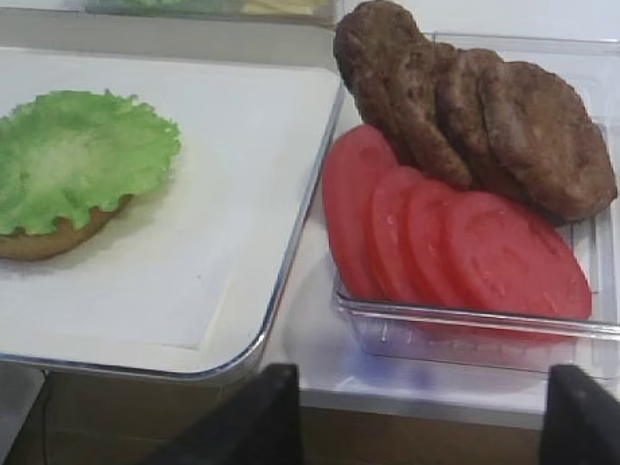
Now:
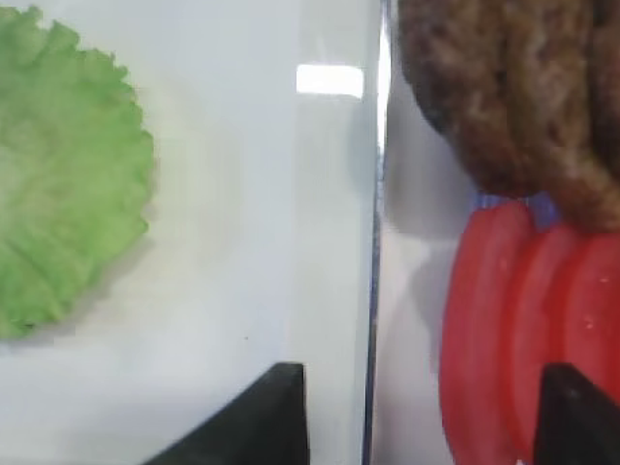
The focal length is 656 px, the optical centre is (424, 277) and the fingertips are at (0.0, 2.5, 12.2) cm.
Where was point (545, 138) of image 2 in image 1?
[406, 97]
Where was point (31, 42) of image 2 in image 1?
[124, 108]
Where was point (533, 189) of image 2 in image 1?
[402, 142]
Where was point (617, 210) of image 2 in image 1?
[452, 160]
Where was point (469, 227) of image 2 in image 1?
[345, 135]
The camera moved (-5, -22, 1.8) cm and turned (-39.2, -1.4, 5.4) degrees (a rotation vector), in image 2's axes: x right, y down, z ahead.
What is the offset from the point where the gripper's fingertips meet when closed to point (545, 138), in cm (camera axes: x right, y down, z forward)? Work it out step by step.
Same point in image 1: (406, 97)
Lens distortion: small
With the camera's turn undone = (406, 97) rotated by (39.2, 1.4, -5.4) degrees = (357, -638)
Disparity in y = -638 - 138 = -776 px
Pixels from centre = -638 - 277 = -915 px
Depth = (focal length * move down - pixels from centre * move ahead) / disparity = (656 * (-22) - (-915) * 1.8) / (-776) = (-14432 - (-1647)) / (-776) = -12785 / (-776) = 16.5 cm
Right of the camera = (x - centre x) * depth / focal length = (545 - 424) * 16.5 / 656 = 3.0 cm
Down from the camera = (y - centre y) * depth / focal length = (138 - 277) * 16.5 / 656 = -3.5 cm
From the fingertips = (right, down, depth) - fingertips = (3.0, -3.5, 16.5) - (0.0, 2.5, 12.2) = (3.0, -6.0, 4.3) cm
Between the fingers? no
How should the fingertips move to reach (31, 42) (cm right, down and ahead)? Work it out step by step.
Same point in image 1: (124, 108)
Lens distortion: small
With the camera's turn undone = (124, 108) rotated by (39.2, 1.4, -5.4) degrees = (-79, -541)
Disparity in y = -541 - 42 = -583 px
Pixels from centre = -541 - 277 = -818 px
Depth = (focal length * move down - pixels from centre * move ahead) / disparity = (656 * (-22) - (-818) * 1.8) / (-583) = (-14432 - (-1472.4)) / (-583) = -12959.6 / (-583) = 22.2 cm
Right of the camera: about -13.2 cm
Down from the camera: about -7.8 cm
From the fingertips = (right, down, depth) - fingertips = (-13.2, -7.8, 22.2) - (0.0, 2.5, 12.2) = (-13.2, -10.3, 10.0) cm
Between the fingers? no
